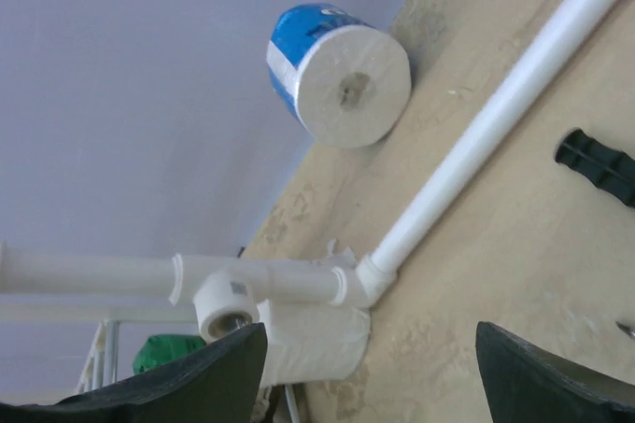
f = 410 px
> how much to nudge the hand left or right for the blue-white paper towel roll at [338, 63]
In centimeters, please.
Just about 2.4 cm to the left.
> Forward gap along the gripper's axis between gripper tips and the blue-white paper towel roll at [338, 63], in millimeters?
About 252 mm, forward only.
